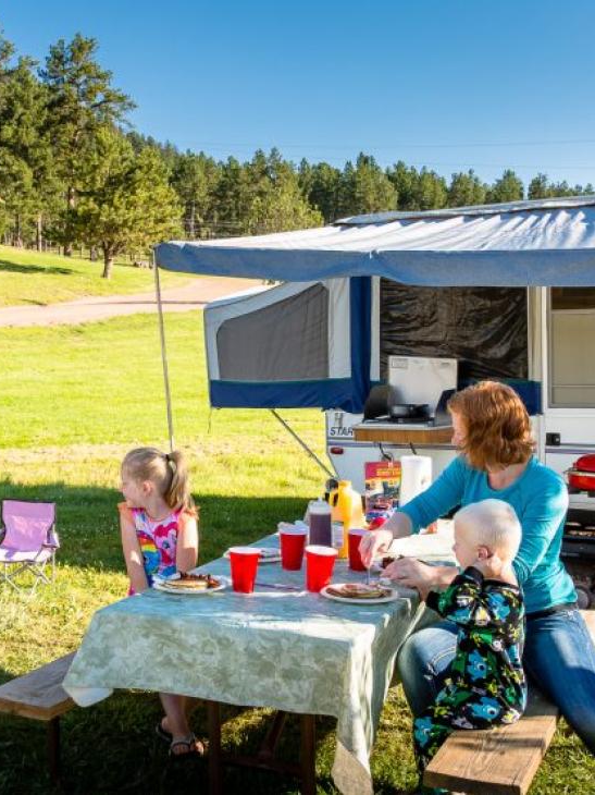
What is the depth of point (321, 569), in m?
2.926
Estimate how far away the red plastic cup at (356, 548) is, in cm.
320.3
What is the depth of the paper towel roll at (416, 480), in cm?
370.9
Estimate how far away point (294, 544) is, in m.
3.219
